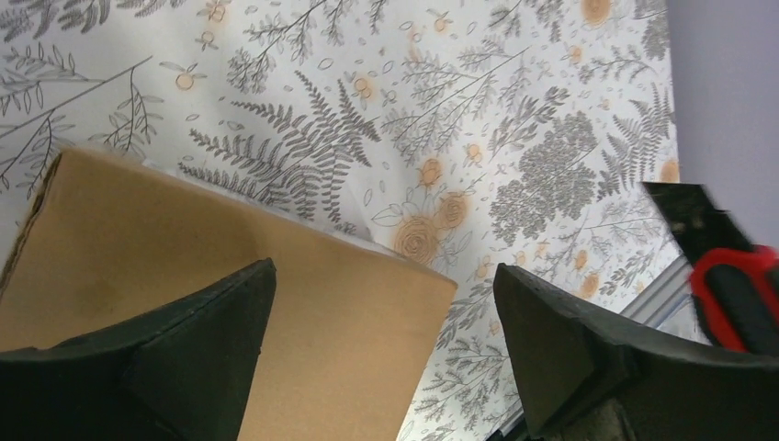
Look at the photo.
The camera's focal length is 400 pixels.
If each half of the frame held a separate inventory, which half's inventory, left or right, would contain the red-and-black utility knife at 734,277? right
Taking max over x of the image's centre point and the box at 133,238, which would be picked, the centre or the object? the centre
